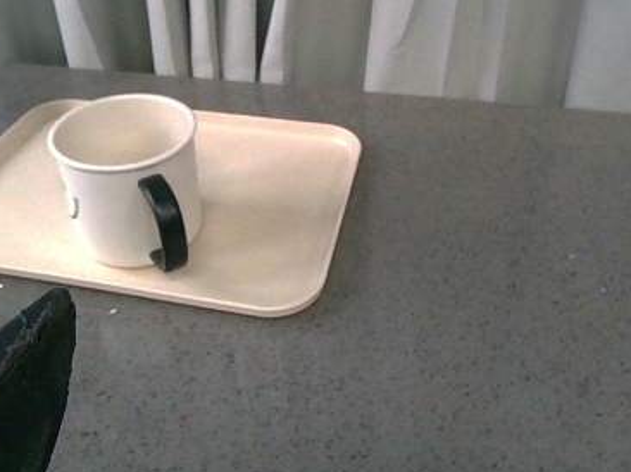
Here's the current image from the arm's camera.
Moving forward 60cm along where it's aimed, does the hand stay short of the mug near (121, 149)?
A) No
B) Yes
A
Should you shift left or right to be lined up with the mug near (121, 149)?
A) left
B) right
A
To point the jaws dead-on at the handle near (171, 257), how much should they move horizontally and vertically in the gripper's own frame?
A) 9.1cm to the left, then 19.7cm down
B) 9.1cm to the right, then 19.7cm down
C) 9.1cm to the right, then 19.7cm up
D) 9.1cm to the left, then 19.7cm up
A
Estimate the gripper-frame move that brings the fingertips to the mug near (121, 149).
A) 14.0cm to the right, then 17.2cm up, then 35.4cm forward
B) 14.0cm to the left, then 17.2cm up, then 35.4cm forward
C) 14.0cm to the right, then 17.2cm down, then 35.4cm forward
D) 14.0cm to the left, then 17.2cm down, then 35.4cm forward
D
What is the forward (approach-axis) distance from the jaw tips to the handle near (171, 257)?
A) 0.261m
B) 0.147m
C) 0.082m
A
